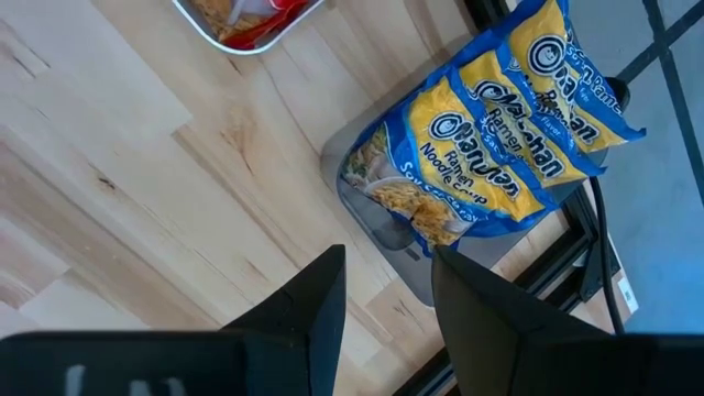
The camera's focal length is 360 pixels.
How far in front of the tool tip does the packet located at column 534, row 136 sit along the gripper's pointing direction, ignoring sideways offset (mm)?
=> 145 mm
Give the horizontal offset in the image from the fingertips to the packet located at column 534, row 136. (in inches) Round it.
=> Right 4 in
